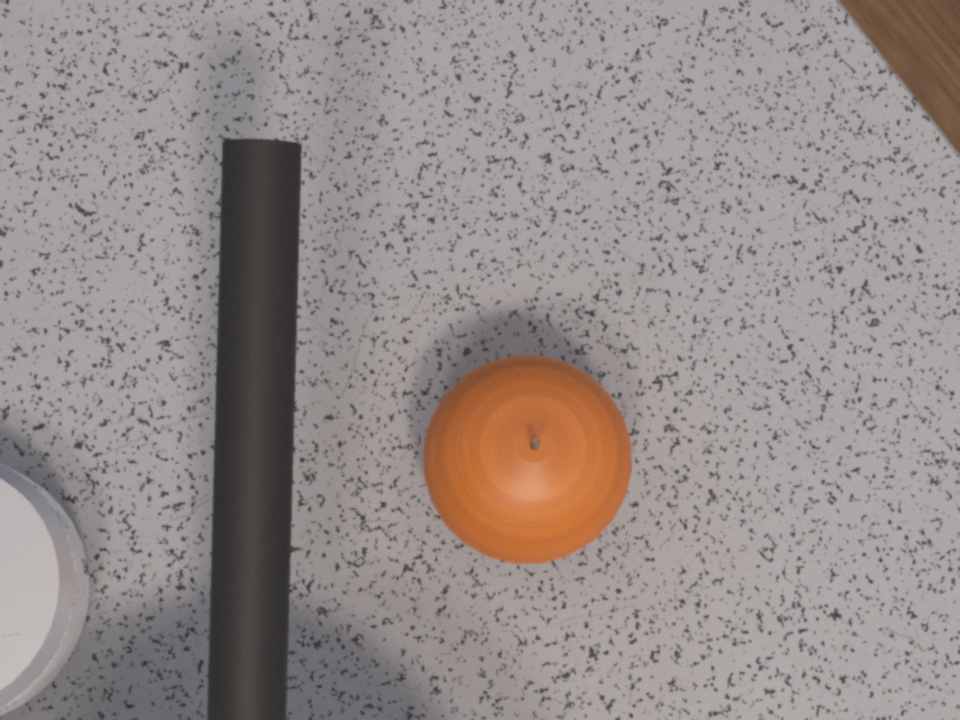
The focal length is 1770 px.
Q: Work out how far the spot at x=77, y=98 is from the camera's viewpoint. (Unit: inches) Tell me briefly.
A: About 24.0 in.
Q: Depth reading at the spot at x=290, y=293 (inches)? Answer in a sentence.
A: The camera is 19.1 in from the spot at x=290, y=293.
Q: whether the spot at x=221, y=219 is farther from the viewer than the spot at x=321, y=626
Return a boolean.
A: false
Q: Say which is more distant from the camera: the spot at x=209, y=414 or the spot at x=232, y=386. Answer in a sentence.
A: The spot at x=209, y=414 is more distant.
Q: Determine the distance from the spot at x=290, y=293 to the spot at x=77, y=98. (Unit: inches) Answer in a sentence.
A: I get 6.6 in.
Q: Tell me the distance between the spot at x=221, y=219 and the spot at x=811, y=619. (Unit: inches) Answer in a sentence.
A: I'd say 9.5 in.
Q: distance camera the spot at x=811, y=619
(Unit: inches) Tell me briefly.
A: Roughly 23.2 in.
